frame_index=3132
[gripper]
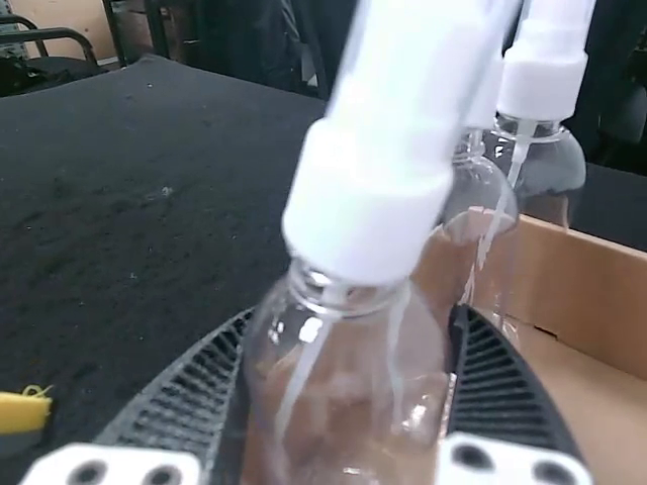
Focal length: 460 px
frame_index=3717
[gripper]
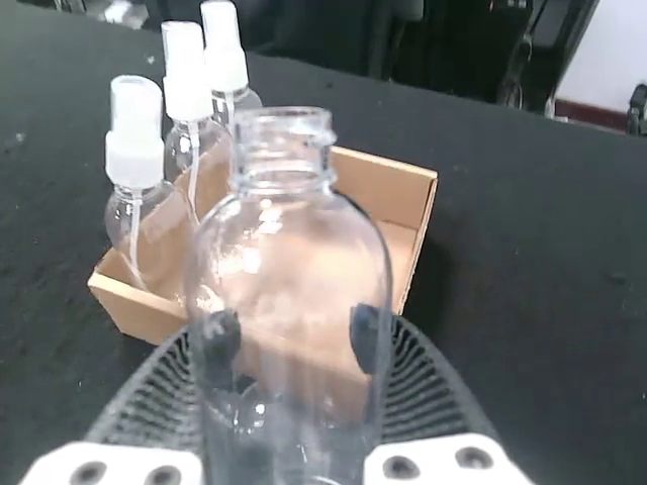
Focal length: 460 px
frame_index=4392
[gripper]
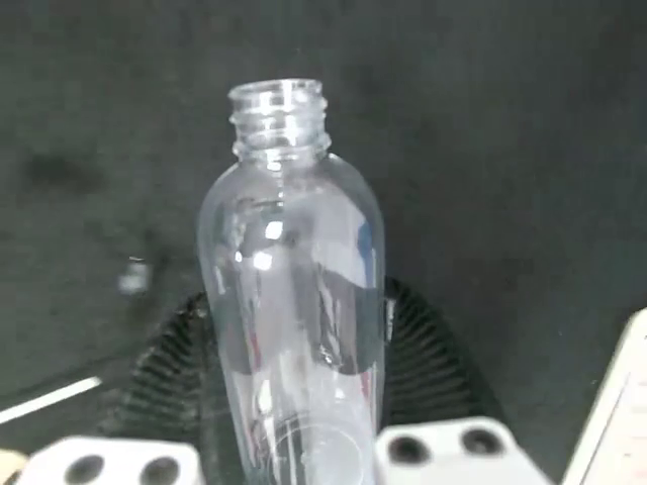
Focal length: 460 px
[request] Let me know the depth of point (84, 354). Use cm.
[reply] approx. 15 cm
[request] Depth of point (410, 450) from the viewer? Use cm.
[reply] approx. 8 cm
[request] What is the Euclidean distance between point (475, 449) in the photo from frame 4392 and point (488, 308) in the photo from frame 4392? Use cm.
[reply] approx. 10 cm
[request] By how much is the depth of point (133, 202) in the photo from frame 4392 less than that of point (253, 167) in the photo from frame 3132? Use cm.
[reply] 19 cm
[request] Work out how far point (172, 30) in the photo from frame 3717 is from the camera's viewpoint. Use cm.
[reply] approx. 22 cm
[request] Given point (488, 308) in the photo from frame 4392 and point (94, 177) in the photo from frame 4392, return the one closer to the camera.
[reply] point (94, 177) in the photo from frame 4392
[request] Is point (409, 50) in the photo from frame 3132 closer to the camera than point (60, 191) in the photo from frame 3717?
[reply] yes
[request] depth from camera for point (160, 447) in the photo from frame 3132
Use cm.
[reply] approx. 8 cm
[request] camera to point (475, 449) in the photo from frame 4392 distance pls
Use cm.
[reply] approx. 8 cm
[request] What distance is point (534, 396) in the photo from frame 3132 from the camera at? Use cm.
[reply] approx. 9 cm
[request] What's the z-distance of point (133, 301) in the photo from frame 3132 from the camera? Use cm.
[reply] approx. 21 cm
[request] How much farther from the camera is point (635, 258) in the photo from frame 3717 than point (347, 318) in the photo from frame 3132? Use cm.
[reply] 20 cm
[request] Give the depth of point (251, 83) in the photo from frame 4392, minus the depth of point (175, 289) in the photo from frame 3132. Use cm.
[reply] -9 cm
